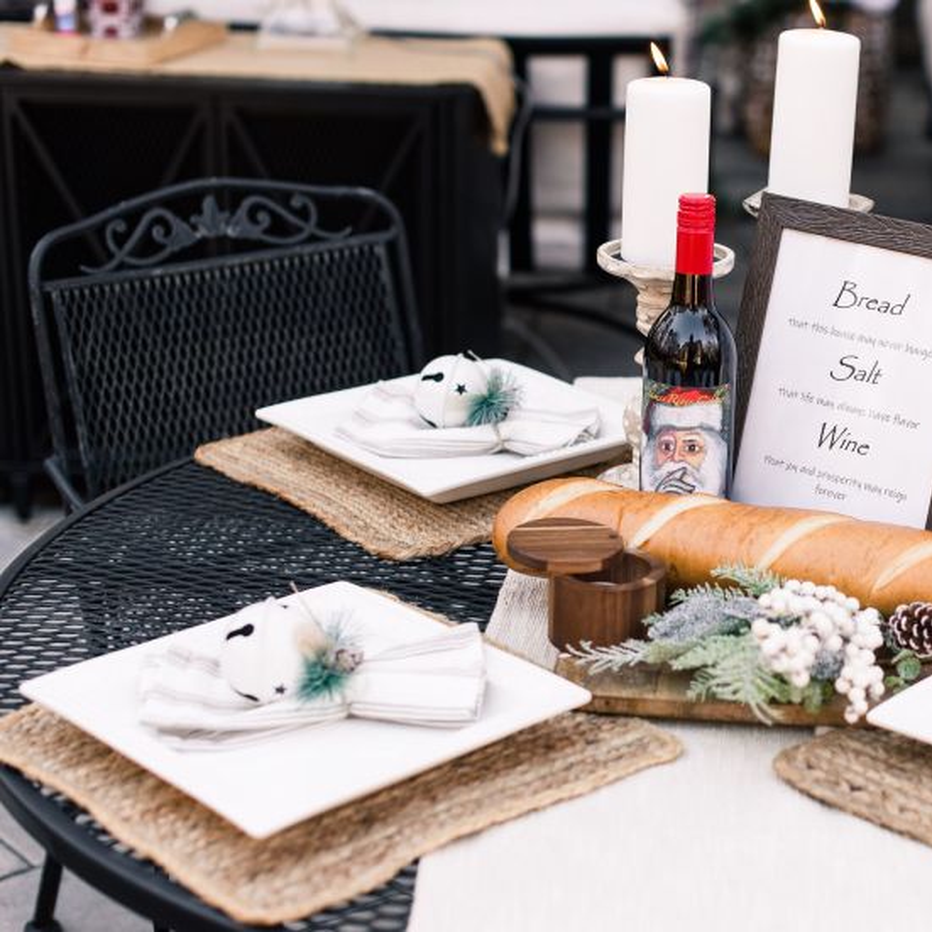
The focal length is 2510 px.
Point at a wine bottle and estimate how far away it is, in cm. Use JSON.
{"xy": [689, 371], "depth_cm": 191.3}
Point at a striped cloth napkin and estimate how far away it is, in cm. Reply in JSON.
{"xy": [369, 690], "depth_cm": 166.9}
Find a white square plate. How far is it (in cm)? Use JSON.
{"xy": [310, 750], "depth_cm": 162.8}
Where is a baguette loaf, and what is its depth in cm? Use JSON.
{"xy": [783, 550], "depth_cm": 184.3}
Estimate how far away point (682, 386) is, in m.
1.917
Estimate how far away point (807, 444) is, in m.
1.991
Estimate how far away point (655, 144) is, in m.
1.927
